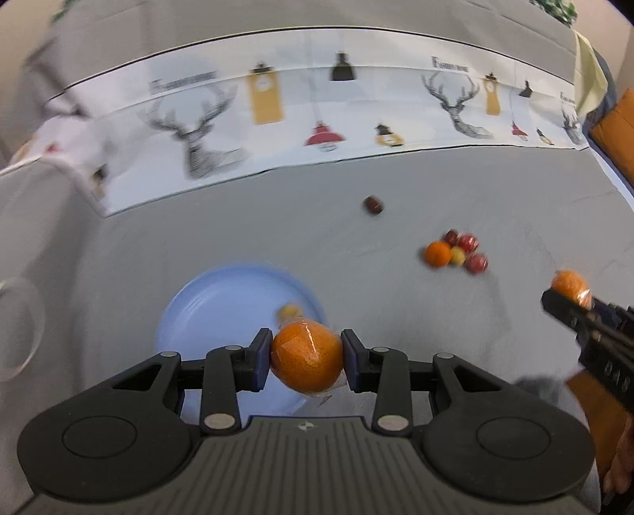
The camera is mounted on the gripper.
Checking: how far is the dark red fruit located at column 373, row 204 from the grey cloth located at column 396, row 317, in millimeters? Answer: 181 mm.
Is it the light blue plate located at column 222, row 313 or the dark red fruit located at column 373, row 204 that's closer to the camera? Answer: The light blue plate.
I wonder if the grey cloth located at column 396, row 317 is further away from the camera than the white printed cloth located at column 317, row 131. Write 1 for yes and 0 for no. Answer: 0
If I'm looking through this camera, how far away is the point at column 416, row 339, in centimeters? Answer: 32.9 cm.
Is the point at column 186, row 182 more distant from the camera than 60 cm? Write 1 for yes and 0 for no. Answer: 0
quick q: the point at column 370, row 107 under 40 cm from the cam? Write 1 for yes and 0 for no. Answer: 0
